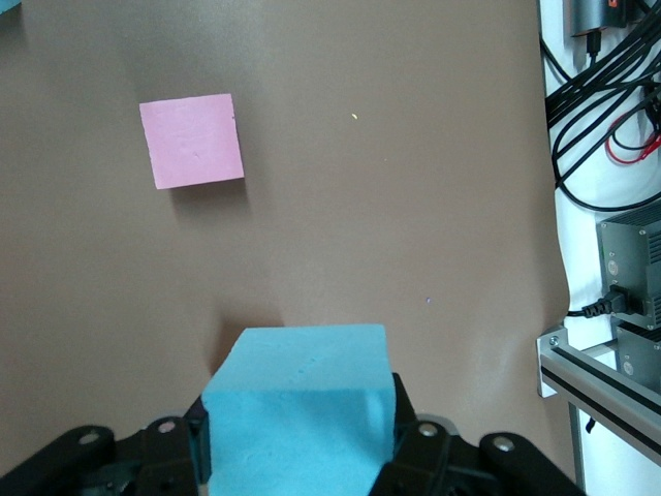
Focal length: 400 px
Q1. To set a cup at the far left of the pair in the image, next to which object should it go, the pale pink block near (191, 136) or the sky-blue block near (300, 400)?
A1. the pale pink block

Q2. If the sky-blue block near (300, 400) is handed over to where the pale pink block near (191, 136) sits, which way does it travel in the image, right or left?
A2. left

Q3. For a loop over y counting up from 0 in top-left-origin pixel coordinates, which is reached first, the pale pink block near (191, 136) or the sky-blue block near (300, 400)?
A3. the pale pink block

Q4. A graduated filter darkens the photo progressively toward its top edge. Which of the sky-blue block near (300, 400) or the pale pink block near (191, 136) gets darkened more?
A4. the pale pink block

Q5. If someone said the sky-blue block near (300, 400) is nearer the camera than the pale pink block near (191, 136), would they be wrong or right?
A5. right

